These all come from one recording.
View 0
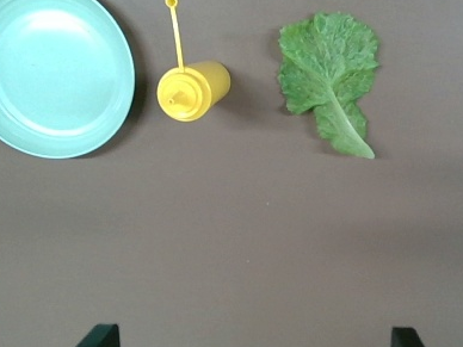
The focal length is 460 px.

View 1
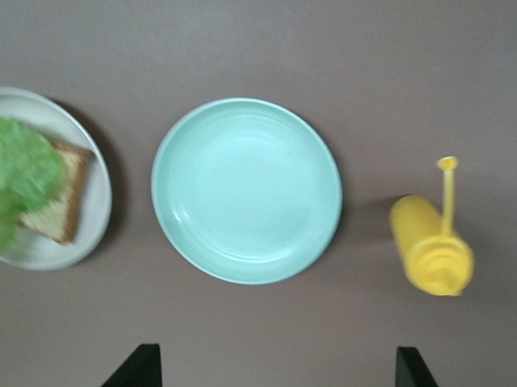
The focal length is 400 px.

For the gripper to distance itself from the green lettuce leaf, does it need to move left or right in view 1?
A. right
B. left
A
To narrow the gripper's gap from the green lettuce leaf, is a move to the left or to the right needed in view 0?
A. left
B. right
B
